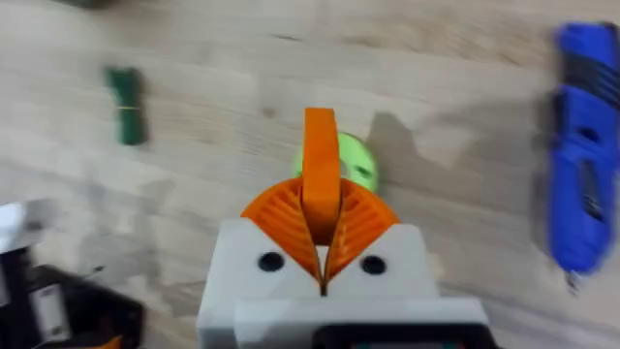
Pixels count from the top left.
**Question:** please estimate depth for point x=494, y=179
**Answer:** 0.347 m

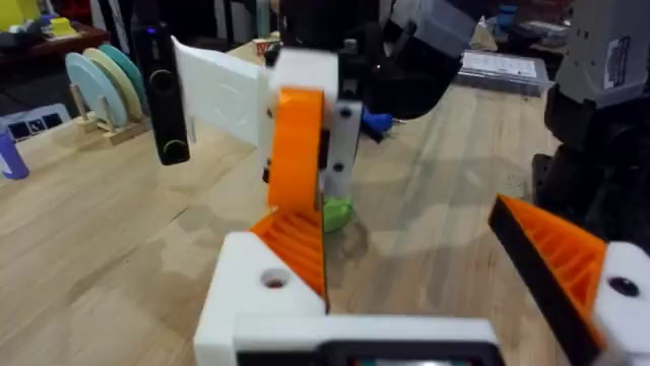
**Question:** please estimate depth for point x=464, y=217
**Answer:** 0.446 m

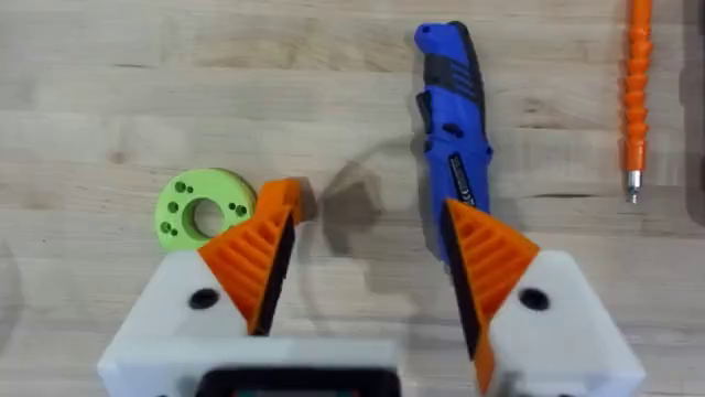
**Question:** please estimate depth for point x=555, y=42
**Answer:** 0.351 m

